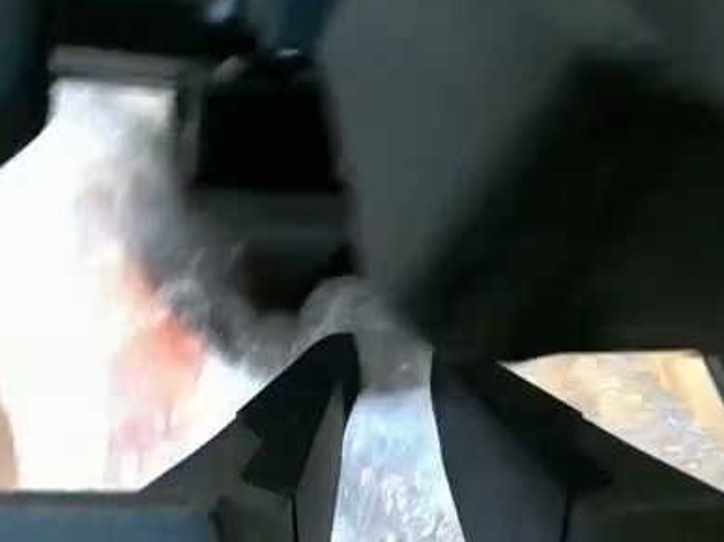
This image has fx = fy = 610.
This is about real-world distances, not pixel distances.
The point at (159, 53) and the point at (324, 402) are 6 cm apart.
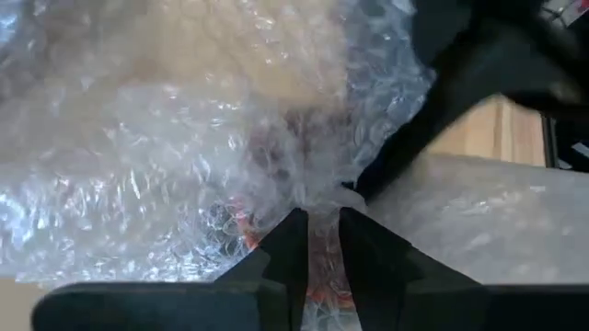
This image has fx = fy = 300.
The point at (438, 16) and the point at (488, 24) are 2 cm apart.
